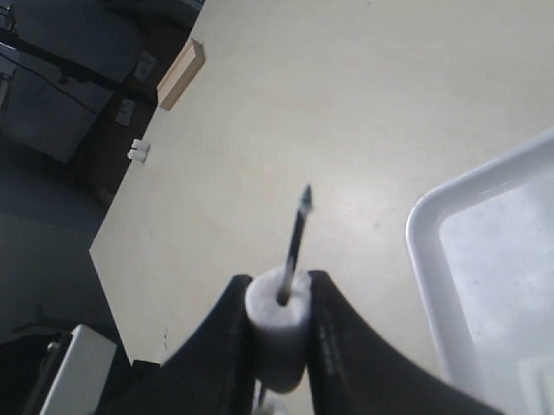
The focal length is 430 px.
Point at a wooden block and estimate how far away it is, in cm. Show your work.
Position in the image: (187, 64)
Opposite edges: (160, 105), (200, 44)
Span in pixels = √((200 − 160)² + (105 − 44)²) = 73 px
True span ≈ 12.1 cm
Distance = focal length × true span / span in pixels = 430 × 12.1 / 73 = 71.3 cm
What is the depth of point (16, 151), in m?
1.723
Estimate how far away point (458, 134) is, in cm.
28.5
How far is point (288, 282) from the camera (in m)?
0.101
